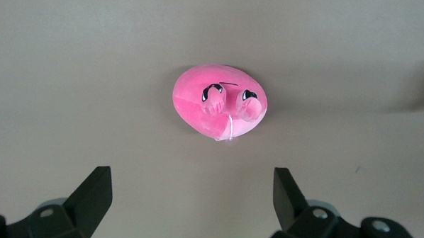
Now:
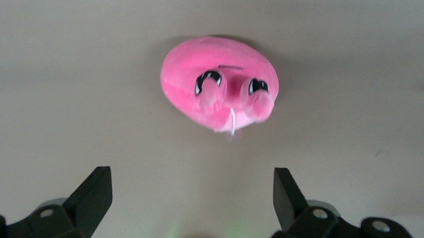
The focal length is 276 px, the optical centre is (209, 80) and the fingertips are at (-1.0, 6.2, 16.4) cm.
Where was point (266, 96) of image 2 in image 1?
[256, 101]
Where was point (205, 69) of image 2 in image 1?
[209, 83]
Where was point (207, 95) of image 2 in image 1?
[211, 99]
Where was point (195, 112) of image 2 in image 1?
[200, 121]
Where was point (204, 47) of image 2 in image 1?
[208, 69]
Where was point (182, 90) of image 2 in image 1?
[191, 102]
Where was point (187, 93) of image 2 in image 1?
[195, 103]
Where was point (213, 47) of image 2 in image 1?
[216, 69]
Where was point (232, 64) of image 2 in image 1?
[230, 82]
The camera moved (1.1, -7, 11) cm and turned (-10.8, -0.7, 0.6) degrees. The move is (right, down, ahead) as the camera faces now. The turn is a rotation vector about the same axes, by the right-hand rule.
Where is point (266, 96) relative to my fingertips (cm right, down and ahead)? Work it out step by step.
In image 1: (256, 101)
Lens distortion: small
With the camera's turn undone = (256, 101) rotated by (10.8, 0.7, -0.6) degrees = (260, 48)
Parallax in y = 48 − 96 = -48 px
Pixels from centre = 48 − 80 = -32 px
Depth = (focal length × move down − pixels from centre × move ahead) / parallax = (276 × (-7) − (-32) × 11) / (-48) = (-1932 − (-352)) / (-48) = -1580 / (-48) = 32.9 cm
Right of the camera = (x − centre x) × depth / focal length = (266 − 209) × 32.9 / 276 = 6.8 cm
Down from the camera = (y − centre y) × depth / focal length = (96 − 80) × 32.9 / 276 = 1.9 cm
From the fingertips = (right, down, depth) − fingertips = (6.8, 1.9, 32.9) − (-1.0, 6.2, 16.4) = (7.8, -4.3, 16.5) cm
Between the fingers? no
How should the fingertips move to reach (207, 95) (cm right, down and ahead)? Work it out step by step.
In image 1: (211, 99)
Lens distortion: small
With the camera's turn undone = (211, 99) rotated by (10.8, 0.7, -0.6) degrees = (214, 47)
Parallax in y = 47 − 95 = -48 px
Pixels from centre = 47 − 80 = -33 px
Depth = (focal length × move down − pixels from centre × move ahead) / parallax = (276 × (-7) − (-33) × 11) / (-48) = (-1932 − (-363)) / (-48) = -1569 / (-48) = 32.7 cm
Right of the camera = (x − centre x) × depth / focal length = (207 − 209) × 32.7 / 276 = -0.2 cm
Down from the camera = (y − centre y) × depth / focal length = (95 − 80) × 32.7 / 276 = 1.8 cm
From the fingertips = (right, down, depth) − fingertips = (-0.2, 1.8, 32.7) − (-1.0, 6.2, 16.4) = (0.8, -4.4, 16.3) cm
Between the fingers? no
